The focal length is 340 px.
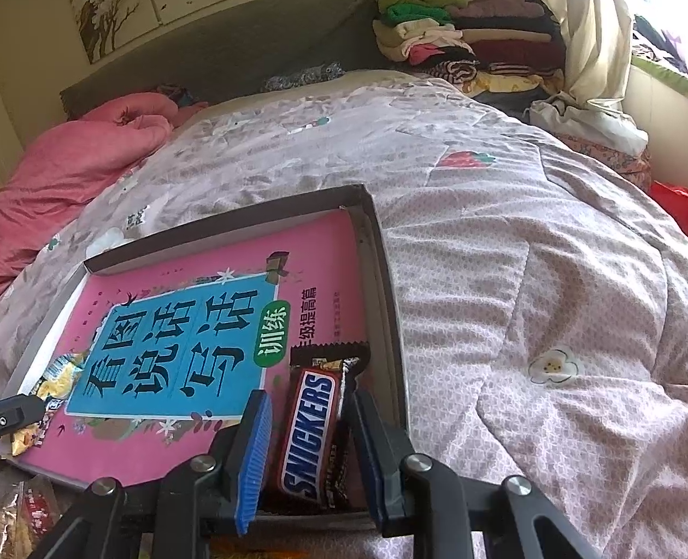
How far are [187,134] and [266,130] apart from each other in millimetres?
348

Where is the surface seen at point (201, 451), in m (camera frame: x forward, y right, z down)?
(0.140, -0.070, 0.085)

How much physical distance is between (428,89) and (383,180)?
593 mm

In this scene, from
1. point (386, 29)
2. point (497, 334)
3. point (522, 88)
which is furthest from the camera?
point (386, 29)

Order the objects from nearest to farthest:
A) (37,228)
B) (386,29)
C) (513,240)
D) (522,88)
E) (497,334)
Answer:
(497,334) → (513,240) → (37,228) → (522,88) → (386,29)

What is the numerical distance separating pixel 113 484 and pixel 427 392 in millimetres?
138

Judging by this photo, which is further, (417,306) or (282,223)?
(282,223)

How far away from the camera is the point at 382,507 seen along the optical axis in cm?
6.2

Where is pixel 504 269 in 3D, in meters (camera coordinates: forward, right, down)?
(0.199, 0.104, -0.008)

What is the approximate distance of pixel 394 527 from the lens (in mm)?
58

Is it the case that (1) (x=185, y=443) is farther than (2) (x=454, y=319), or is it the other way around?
(2) (x=454, y=319)

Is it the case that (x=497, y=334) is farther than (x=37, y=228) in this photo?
No

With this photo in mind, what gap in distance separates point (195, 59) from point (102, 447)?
6.947 feet

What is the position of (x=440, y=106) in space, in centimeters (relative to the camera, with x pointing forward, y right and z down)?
(63.1, 21.2, -37.3)

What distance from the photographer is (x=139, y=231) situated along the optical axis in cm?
36.7

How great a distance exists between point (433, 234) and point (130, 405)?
0.239 meters

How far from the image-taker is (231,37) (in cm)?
150.2

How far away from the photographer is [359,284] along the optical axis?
8.09 inches

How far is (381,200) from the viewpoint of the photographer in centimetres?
29.7

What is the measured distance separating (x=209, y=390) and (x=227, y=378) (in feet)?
0.042

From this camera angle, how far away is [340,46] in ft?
5.106

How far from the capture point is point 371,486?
70 mm

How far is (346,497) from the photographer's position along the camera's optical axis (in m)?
0.103
